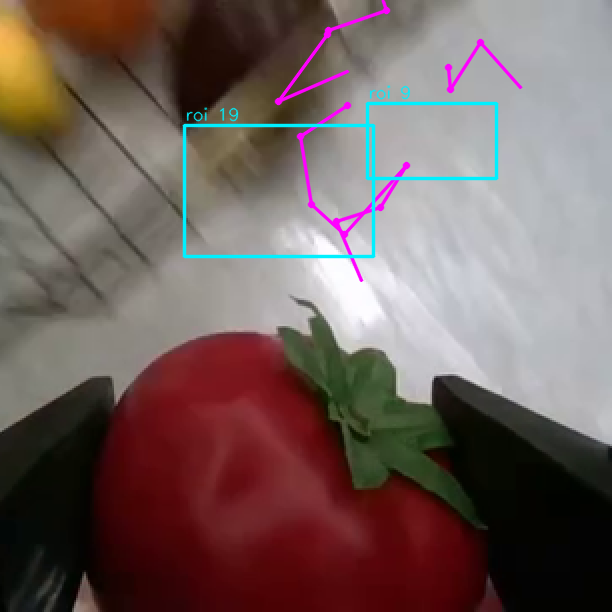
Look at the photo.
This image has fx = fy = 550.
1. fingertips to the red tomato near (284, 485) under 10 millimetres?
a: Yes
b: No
b: No
